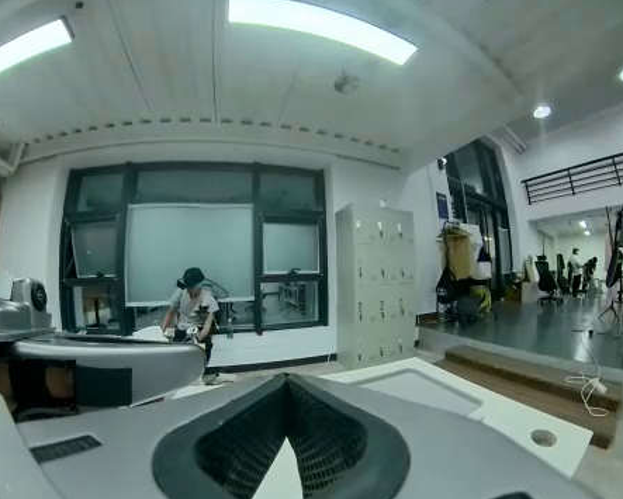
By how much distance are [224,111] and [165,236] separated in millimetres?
1615

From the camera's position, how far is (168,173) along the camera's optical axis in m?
2.363

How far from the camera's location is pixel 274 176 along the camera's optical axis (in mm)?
2878

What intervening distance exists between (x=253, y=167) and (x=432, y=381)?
9.609ft

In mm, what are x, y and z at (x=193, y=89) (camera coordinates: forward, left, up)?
(1640, 1086, 1585)

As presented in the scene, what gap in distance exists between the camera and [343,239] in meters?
2.455

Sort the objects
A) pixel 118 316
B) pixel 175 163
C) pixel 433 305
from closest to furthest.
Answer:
pixel 118 316 < pixel 175 163 < pixel 433 305

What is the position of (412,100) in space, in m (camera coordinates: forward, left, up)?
(2.010, -1.111, 1.628)

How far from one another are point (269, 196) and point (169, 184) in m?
1.321

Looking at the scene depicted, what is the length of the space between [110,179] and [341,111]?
9.787ft

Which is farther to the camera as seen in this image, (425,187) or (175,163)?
(425,187)

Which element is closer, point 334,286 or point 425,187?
point 334,286

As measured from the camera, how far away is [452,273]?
9.188 ft

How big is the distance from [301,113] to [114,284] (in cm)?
304.4

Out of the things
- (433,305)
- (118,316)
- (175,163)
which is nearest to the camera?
(118,316)

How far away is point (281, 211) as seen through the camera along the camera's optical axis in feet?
9.121

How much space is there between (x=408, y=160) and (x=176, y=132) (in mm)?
3162

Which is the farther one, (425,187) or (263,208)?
(425,187)

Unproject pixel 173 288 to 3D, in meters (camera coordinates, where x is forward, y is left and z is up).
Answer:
(2.213, 1.650, -0.447)

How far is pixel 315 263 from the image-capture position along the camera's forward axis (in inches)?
114.66

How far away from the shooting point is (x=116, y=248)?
1958 millimetres

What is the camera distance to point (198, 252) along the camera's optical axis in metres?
2.381

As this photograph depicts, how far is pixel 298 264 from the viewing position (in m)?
2.825
